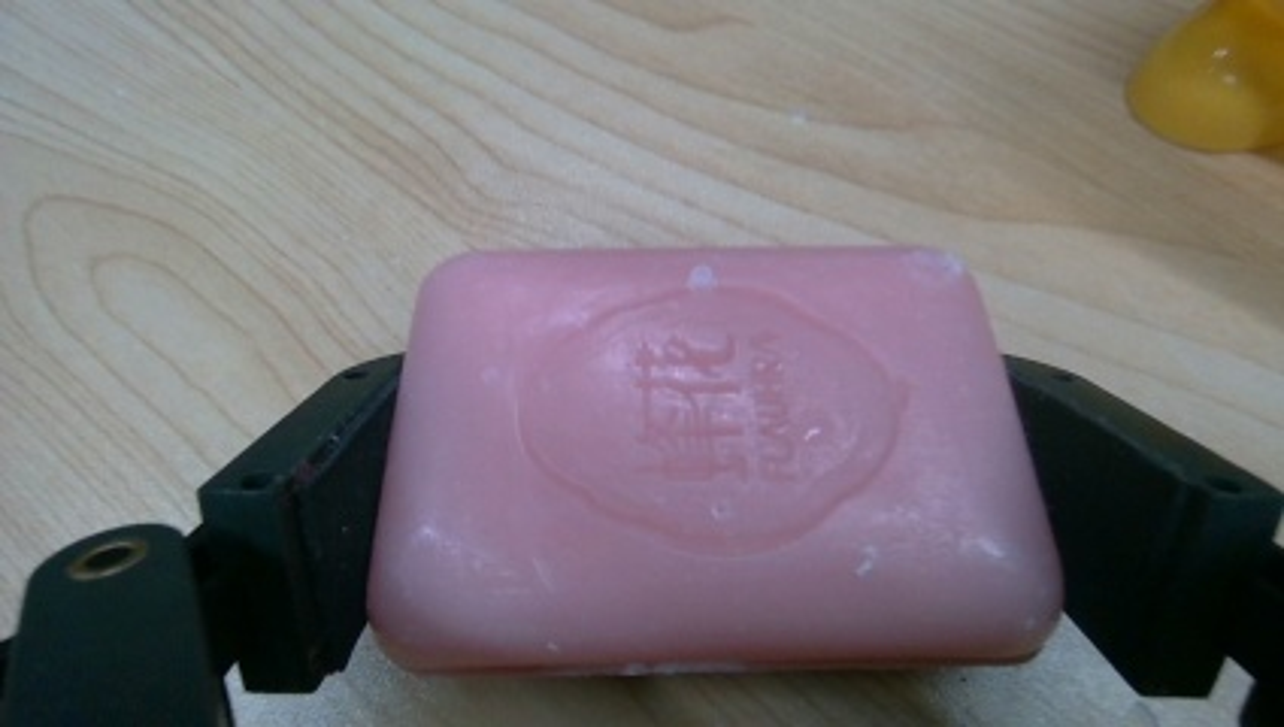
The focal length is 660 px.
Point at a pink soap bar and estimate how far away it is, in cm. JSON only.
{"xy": [710, 480], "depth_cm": 6.8}
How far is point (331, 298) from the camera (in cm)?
11.7
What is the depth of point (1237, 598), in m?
0.06
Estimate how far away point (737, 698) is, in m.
0.09
